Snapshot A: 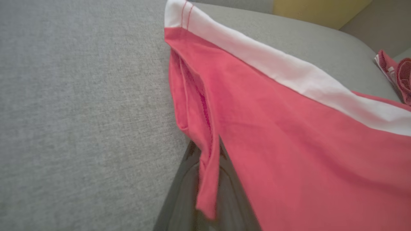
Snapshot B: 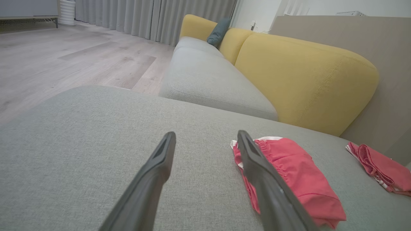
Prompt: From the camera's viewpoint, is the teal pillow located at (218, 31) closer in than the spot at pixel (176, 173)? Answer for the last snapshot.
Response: no

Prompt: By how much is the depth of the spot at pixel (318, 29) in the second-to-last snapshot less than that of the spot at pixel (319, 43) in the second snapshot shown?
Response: 732 millimeters

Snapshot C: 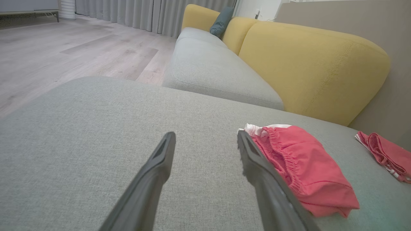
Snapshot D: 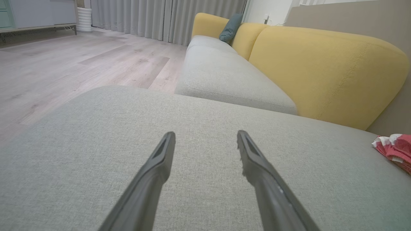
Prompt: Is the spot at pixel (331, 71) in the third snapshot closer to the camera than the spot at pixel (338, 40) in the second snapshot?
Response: yes

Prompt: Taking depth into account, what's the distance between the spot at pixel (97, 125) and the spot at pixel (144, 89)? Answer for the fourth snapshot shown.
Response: about 211 millimeters

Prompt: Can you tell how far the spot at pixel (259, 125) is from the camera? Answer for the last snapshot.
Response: about 376 millimeters

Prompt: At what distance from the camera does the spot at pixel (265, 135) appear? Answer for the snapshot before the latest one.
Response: about 264 millimeters

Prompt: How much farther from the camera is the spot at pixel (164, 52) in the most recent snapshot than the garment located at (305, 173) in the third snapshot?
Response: 2282 millimeters

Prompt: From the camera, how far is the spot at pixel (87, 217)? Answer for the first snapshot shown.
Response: about 69 millimeters

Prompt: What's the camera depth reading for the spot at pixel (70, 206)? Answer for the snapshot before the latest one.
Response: about 157 millimeters

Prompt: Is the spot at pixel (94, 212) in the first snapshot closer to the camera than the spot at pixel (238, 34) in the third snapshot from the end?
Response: yes

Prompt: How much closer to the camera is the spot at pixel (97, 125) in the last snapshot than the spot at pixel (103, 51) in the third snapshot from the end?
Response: 1534 millimeters

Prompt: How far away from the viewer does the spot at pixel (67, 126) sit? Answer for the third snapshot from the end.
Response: about 264 millimeters

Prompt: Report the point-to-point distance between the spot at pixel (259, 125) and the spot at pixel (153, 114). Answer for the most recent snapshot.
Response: about 244 millimeters

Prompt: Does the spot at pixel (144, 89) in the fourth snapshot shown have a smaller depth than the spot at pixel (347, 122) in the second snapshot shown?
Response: yes

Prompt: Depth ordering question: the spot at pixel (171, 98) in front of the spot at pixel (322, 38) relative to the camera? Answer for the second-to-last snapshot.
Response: yes

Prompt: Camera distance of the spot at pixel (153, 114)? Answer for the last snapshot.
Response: about 332 millimeters

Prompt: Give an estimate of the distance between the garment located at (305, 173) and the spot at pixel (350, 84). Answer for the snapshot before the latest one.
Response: about 625 millimeters

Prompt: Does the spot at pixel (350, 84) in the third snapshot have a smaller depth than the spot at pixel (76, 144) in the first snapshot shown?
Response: no

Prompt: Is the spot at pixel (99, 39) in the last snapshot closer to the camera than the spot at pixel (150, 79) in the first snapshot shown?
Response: no

